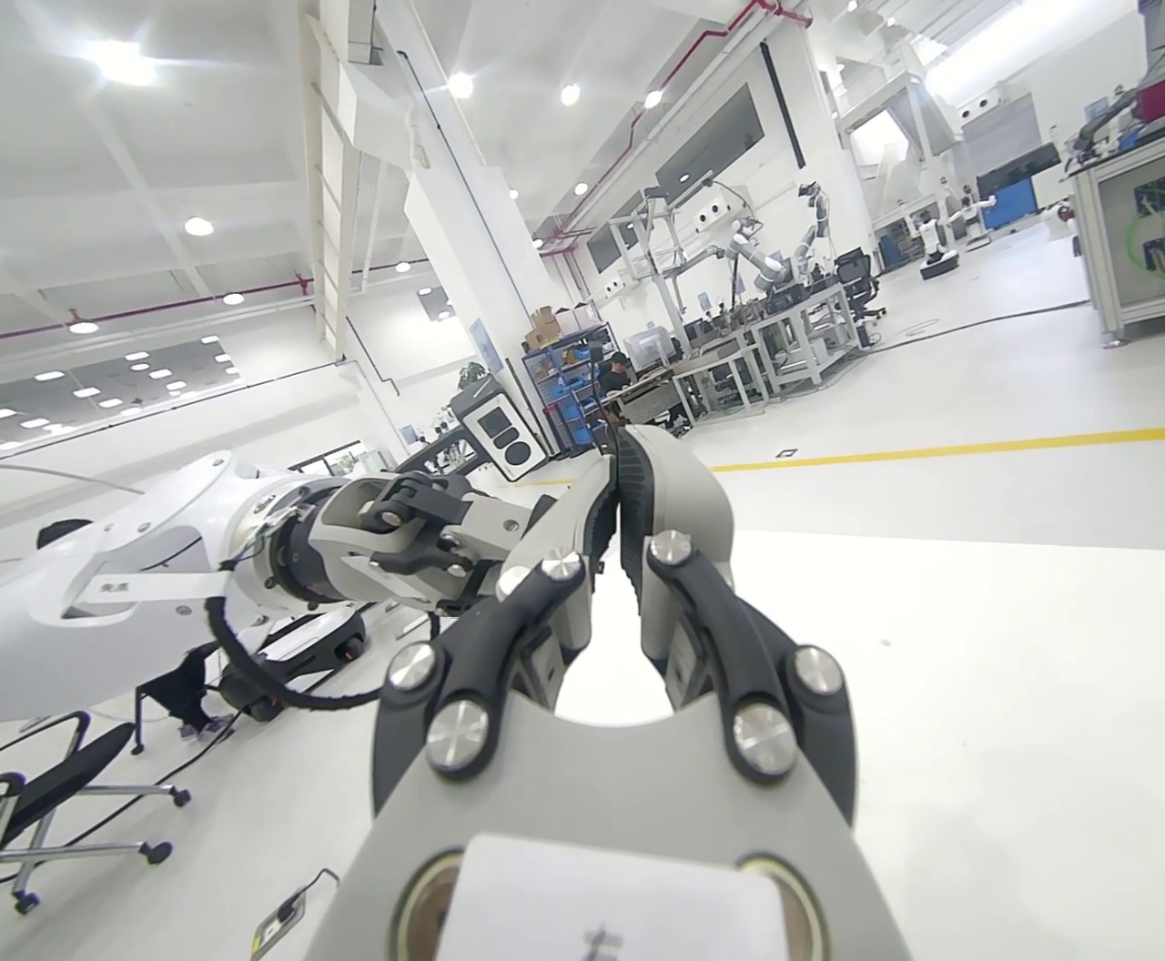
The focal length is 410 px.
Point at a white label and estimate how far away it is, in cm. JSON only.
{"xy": [523, 899], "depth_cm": 4.6}
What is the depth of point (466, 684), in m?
0.064
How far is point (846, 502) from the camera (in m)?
1.963
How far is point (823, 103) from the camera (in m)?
5.582
